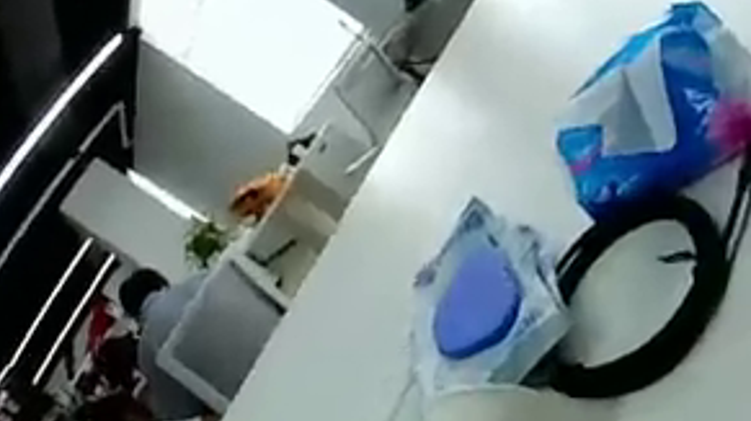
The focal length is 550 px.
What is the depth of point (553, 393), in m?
0.288
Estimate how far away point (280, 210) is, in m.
3.830
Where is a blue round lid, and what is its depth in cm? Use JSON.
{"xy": [478, 308], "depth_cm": 37.5}
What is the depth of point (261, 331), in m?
1.809
